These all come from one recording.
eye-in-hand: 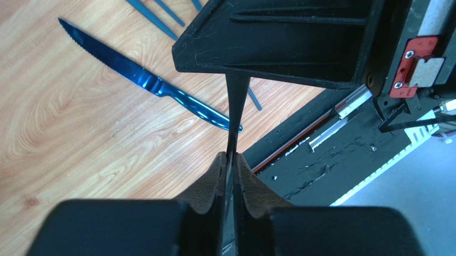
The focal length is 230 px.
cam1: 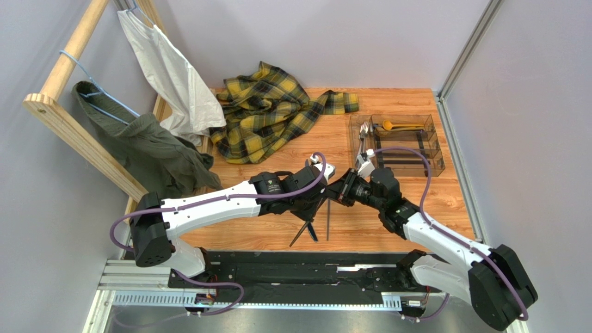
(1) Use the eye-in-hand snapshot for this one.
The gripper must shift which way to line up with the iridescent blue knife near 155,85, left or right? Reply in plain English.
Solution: Confirmed: left.
